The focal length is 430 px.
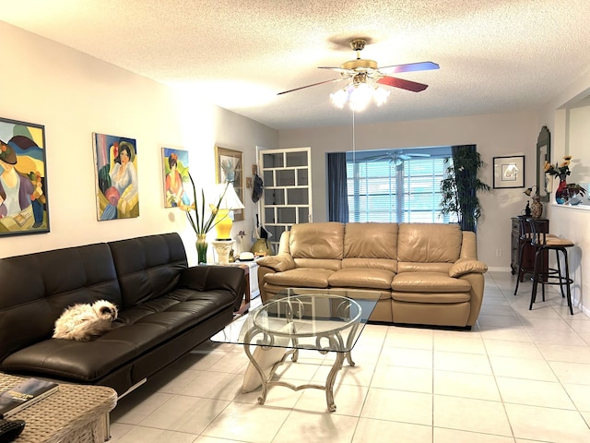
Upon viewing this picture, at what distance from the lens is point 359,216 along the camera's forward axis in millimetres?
8055

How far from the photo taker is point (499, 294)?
5.12m

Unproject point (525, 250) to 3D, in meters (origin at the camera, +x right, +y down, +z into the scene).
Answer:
(2.98, 0.38, 5.50)

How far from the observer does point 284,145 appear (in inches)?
293

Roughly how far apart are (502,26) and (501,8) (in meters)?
0.32

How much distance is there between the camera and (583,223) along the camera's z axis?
4336 millimetres

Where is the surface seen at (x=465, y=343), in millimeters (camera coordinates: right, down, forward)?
(1440, 1034, 3600)

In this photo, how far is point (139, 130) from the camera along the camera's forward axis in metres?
3.90

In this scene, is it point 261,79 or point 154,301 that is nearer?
point 154,301

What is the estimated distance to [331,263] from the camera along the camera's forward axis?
4793 mm

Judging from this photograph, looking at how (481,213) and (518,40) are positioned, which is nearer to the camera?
(518,40)

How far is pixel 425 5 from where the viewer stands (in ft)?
8.39

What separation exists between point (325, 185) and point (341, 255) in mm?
2615

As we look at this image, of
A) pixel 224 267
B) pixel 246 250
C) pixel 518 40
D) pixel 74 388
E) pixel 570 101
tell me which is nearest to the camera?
pixel 74 388

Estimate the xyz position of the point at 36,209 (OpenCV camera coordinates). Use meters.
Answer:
(-1.74, -0.08, 2.87)

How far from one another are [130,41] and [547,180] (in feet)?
16.6

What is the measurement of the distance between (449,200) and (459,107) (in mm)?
1682

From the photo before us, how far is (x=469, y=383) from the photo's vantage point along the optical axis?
2859mm

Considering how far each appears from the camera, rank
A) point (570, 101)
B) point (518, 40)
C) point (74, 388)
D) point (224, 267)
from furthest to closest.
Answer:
1. point (570, 101)
2. point (224, 267)
3. point (518, 40)
4. point (74, 388)

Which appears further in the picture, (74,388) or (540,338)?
(540,338)

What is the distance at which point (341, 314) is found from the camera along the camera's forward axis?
9.97 feet

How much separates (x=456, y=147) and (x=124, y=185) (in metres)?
5.20

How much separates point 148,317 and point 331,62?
2.52m
